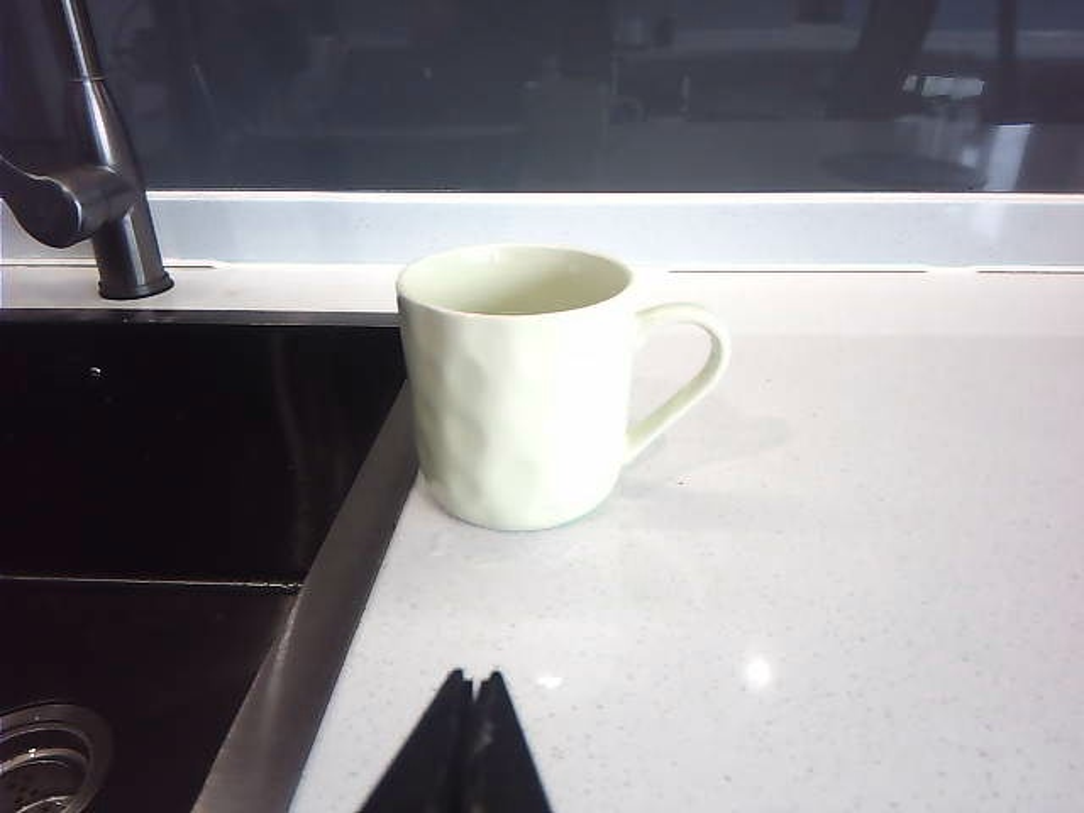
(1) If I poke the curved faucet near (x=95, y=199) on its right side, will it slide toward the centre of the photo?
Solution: no
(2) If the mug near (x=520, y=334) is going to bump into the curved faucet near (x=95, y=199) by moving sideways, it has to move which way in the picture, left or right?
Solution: left
